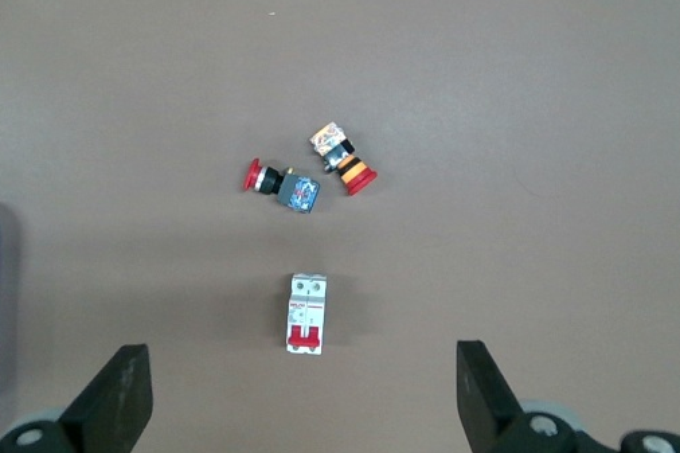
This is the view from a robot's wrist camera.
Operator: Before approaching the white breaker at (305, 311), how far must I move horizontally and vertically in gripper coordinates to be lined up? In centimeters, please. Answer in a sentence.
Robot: Move the gripper 1.8 cm left and 12.8 cm down.
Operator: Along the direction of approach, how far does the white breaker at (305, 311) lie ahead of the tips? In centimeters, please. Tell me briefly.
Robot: Around 33.9 cm forward.
